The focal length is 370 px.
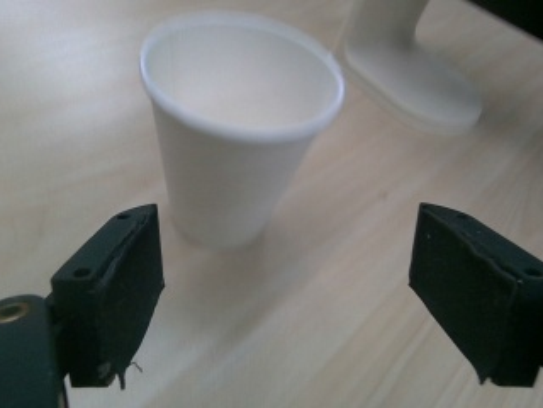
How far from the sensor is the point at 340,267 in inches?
8.48

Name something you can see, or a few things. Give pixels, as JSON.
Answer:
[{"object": "upright paper cup", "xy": [240, 128]}]

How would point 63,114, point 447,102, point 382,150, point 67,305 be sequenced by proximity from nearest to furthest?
point 67,305
point 63,114
point 382,150
point 447,102

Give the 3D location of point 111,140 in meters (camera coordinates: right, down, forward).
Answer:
(-0.103, -0.041, 0.230)

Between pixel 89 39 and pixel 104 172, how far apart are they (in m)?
0.14

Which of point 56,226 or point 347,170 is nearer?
point 56,226

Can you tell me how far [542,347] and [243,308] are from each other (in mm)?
138

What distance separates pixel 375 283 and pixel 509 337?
0.482ft

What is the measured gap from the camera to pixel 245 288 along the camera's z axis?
19.6cm

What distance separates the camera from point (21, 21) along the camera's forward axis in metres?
0.28

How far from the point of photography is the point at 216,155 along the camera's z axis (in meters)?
0.15

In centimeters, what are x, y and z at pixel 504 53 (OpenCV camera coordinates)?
(25.8, -16.6, 42.0)

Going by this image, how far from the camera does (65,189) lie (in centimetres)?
20.5

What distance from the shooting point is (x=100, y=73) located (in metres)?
0.27

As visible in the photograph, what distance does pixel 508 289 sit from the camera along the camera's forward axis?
0.07 m

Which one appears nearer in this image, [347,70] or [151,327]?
[151,327]

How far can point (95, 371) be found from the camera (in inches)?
2.58

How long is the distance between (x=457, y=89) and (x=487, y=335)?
12.11 inches
